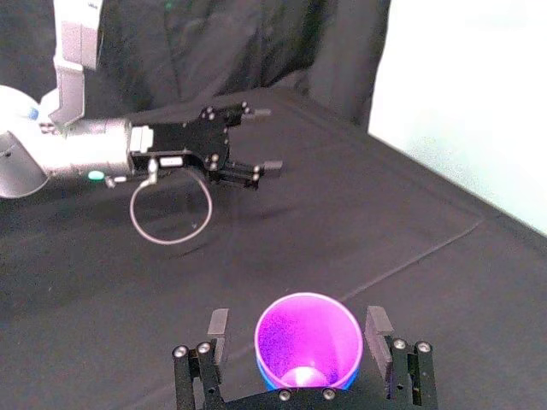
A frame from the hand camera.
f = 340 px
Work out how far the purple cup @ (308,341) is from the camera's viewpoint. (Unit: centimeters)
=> 25 cm.
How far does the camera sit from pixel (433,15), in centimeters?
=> 72 cm.
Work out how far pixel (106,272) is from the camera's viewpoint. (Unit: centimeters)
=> 37 cm.
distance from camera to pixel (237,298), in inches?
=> 13 in.
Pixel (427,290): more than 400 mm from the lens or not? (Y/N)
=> N.
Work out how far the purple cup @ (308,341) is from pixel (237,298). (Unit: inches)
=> 4 in.
